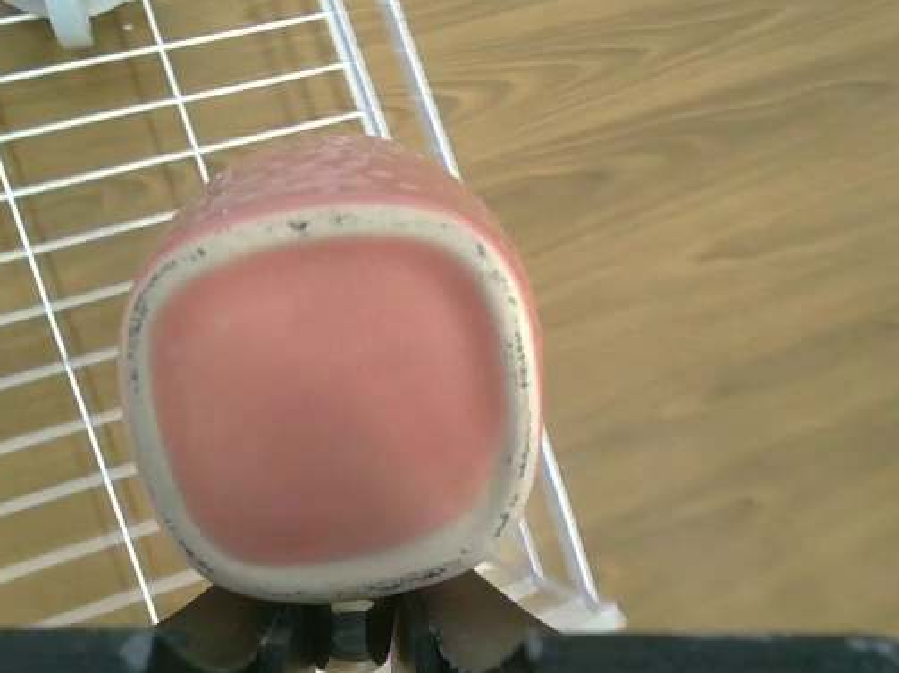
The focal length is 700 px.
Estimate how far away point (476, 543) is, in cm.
9.1
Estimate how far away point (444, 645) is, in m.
0.072
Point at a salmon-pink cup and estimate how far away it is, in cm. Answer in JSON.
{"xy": [331, 341], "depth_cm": 8.3}
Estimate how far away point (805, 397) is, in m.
0.417
